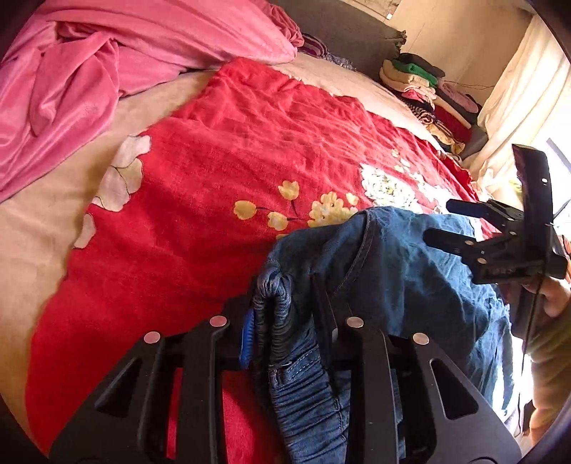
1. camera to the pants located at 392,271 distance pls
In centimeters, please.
13.7
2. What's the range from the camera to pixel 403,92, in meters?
1.251
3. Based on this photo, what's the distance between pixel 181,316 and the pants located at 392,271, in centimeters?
13.9
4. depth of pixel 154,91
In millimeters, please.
284
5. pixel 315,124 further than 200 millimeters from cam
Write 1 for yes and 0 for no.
1
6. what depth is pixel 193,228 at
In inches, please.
5.8
